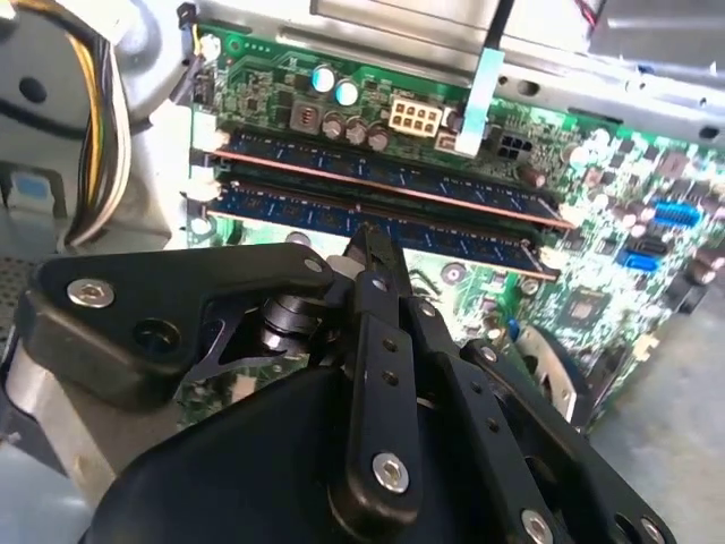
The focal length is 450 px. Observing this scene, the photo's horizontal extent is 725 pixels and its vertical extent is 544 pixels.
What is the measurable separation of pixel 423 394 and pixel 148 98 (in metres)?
0.164

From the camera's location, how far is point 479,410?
0.083m

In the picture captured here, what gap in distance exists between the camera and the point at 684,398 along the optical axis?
21.9cm

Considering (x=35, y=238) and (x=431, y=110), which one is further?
(x=35, y=238)

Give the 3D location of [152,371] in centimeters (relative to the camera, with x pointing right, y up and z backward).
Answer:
(-3.0, -1.4, -6.4)

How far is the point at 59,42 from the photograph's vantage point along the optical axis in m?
0.172

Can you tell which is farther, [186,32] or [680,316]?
[680,316]

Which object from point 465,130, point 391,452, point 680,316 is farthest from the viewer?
point 680,316

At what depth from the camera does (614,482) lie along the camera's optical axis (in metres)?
0.086

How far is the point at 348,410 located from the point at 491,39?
14.6cm

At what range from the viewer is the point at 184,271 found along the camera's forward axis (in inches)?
3.32

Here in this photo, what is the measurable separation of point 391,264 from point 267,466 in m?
0.083

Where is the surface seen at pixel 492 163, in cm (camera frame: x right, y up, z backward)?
(5.5, 4.5, -18.9)

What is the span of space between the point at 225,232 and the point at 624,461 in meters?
0.248

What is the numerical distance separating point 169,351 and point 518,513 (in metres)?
0.057

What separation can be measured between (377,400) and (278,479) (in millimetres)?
20

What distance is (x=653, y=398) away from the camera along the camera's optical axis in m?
0.238

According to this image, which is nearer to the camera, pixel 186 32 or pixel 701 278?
pixel 186 32

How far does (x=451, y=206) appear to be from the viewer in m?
0.192

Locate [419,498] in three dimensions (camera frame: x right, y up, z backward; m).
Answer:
(0.008, -0.031, -0.061)

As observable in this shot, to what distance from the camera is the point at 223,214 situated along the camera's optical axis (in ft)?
0.548

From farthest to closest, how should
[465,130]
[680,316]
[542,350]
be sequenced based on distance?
[680,316]
[542,350]
[465,130]

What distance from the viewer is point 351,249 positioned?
14.7cm
